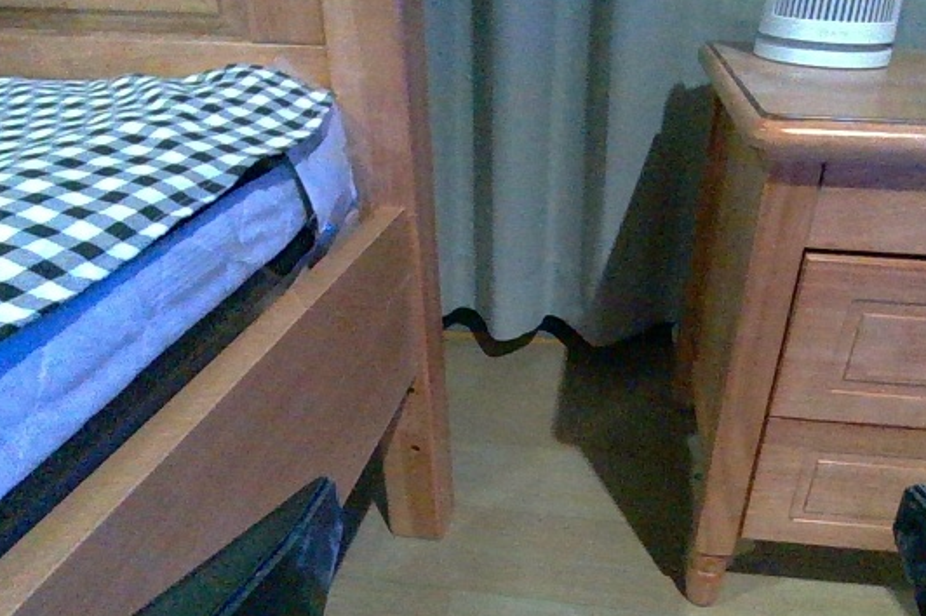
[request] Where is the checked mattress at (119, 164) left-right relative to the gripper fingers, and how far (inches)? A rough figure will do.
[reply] I'd say 9in to the left.
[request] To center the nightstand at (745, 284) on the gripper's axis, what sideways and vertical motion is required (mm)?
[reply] It's 129mm to the right and 129mm down.
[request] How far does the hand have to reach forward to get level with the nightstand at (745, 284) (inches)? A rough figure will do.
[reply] 15in from the fingertips.
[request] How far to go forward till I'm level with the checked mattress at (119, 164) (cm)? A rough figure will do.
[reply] 26cm in the pointing direction.
